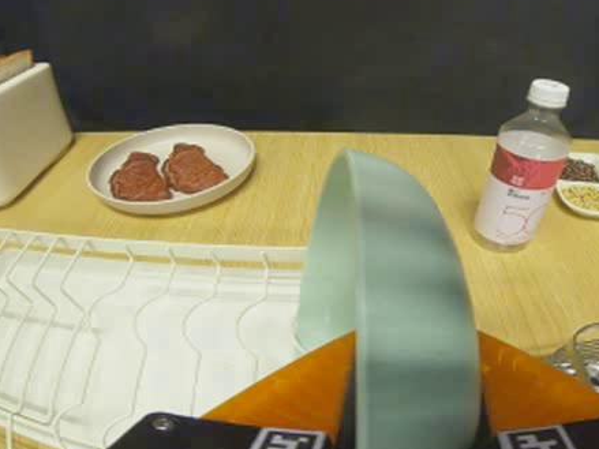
Give me the depth of the spot at pixel 138,175.
19.0 inches
Give me the depth of the spot at pixel 53,128.
21.2 inches
Give me the depth of the spot at pixel 497,326.
11.8 inches
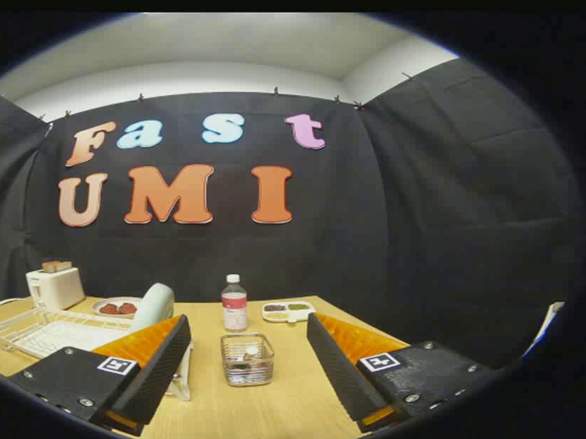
Give me the depth of the spot at pixel 299,338.
18.5 inches
Give me the depth of the spot at pixel 344,247.
36.3 inches
Give me the depth of the spot at pixel 118,241.
27.5 inches
